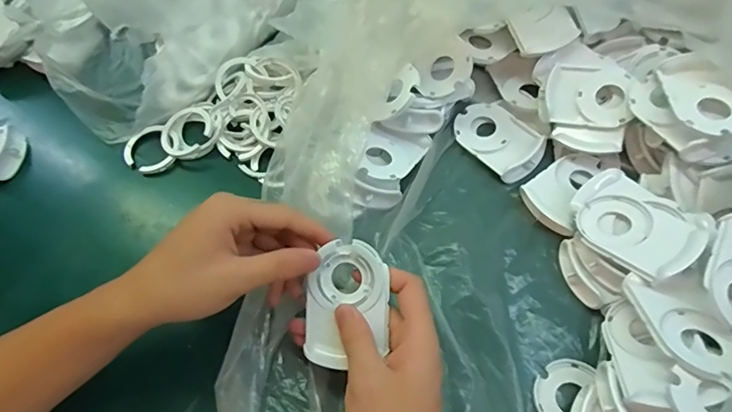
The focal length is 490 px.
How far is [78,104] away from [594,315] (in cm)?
48.0

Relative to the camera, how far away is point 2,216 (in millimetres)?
428

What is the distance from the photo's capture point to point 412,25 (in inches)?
17.84

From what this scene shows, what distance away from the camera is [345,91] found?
0.40 meters

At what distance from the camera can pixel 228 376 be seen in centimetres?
33.7

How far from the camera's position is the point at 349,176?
1.262 ft

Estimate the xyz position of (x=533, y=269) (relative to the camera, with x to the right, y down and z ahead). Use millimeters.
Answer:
(137, 52, 399)

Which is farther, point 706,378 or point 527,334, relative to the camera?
point 527,334

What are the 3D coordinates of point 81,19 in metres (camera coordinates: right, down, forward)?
(-0.292, -0.192, 0.505)

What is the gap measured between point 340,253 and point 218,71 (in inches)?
9.72

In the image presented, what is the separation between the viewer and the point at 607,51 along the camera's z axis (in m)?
0.47

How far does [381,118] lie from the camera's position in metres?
0.42

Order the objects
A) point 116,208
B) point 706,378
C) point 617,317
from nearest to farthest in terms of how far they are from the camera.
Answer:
point 706,378 → point 617,317 → point 116,208

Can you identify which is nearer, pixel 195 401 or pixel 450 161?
pixel 195 401

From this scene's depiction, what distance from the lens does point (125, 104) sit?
47.8 cm

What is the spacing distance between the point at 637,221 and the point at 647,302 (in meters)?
0.07

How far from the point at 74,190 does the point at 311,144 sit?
0.746ft

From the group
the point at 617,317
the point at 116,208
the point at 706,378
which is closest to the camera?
the point at 706,378

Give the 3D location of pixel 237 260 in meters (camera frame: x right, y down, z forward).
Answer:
(-0.079, 0.034, 0.303)

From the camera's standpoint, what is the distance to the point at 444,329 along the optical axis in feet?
1.17

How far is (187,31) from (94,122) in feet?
0.40

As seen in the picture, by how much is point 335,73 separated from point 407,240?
14.9 cm

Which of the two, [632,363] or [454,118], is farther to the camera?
[454,118]
